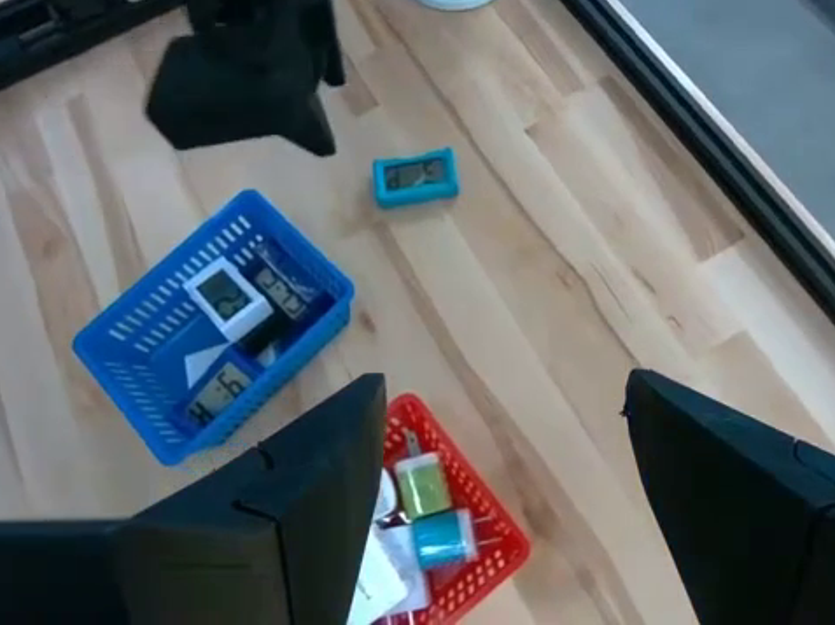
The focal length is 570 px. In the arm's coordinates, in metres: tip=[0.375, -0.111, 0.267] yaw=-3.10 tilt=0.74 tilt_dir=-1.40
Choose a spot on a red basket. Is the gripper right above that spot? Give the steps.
Red basket: pixel (464, 582)
Spot straight below the gripper: (535, 495)
Gap right in the image ≈ -0.041 m
Gap up in the image ≈ -0.048 m
Image right, in the arm's axes = (cos(yaw), sin(yaw)) = (cos(-3.10), sin(-3.10)) = (-0.999, -0.042)
Image up, in the arm's axes = (-sin(yaw), cos(yaw)) = (0.042, -0.999)
Move = gap right · image right + gap up · image up = -0.041 · (-0.999, -0.042) + (-0.048) · (0.042, -0.999) = (0.039, 0.050) m
Target = tip + move = (0.375, -0.111) + (0.039, 0.050) = (0.414, -0.061) m
Distance to move = √(0.039² + 0.050²) = 0.063 m
Lined up (within 0.02 m)? 0.063 ≥ 0.02, so no
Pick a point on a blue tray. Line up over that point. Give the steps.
Blue tray: pixel (139, 326)
Spot straight below the gripper: (535, 495)
Gap right in the image ≈ -0.265 m
Gap up in the image ≈ 0.108 m
Image right, in the arm's axes = (cos(yaw), sin(yaw)) = (cos(-3.10), sin(-3.10)) = (-0.999, -0.042)
Image up, in the arm's axes = (-sin(yaw), cos(yaw)) = (0.042, -0.999)
Move = gap right · image right + gap up · image up = -0.265 · (-0.999, -0.042) + 0.108 · (0.042, -0.999) = (0.269, -0.097) m
Target = tip + move = (0.375, -0.111) + (0.269, -0.097) = (0.644, -0.208) m
Distance to move = √(0.269² + (-0.097)²) = 0.286 m
Already lined up (within 0.02 m)? 0.286 ≥ 0.02, so no
